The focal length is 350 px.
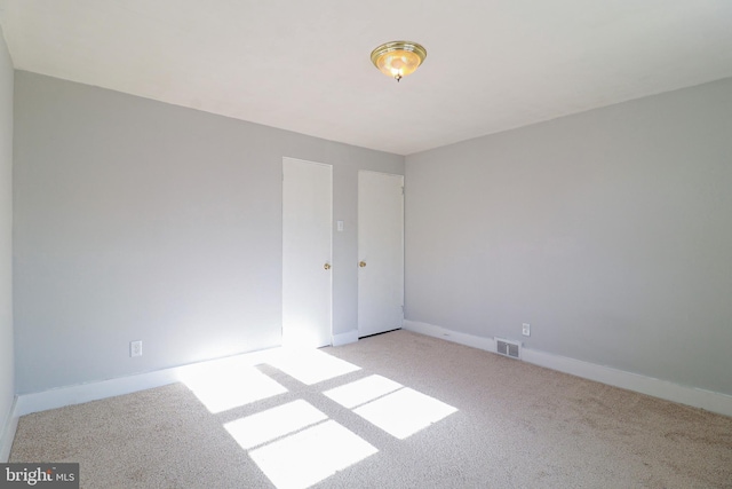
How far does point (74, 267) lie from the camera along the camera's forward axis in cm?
270

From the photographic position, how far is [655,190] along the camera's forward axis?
2.90m

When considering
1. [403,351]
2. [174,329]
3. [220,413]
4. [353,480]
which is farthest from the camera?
[403,351]

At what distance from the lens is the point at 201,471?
194 centimetres

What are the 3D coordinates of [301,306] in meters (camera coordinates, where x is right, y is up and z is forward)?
(-0.74, -0.71, 4.02)

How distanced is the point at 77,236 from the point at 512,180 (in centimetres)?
405

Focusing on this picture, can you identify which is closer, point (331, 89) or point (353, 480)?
point (353, 480)

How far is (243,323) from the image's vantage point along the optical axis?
3551 millimetres

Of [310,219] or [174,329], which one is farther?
[310,219]

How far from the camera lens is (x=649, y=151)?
2.93 metres

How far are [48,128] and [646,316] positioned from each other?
497 cm

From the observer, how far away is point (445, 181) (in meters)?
4.51

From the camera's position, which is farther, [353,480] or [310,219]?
[310,219]

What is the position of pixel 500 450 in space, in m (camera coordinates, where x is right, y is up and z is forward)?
(0.82, -1.26, 2.14)

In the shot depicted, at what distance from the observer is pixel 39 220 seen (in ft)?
8.43

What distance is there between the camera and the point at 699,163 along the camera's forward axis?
271 centimetres

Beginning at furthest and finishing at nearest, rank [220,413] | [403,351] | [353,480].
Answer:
[403,351] > [220,413] > [353,480]

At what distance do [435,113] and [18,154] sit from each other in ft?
10.9

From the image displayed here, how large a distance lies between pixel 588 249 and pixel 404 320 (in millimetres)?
2576

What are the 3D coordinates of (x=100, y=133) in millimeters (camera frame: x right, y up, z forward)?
(-2124, 886, 2795)

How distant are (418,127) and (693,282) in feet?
8.97

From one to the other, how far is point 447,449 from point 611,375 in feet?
6.40

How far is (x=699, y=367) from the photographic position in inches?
107
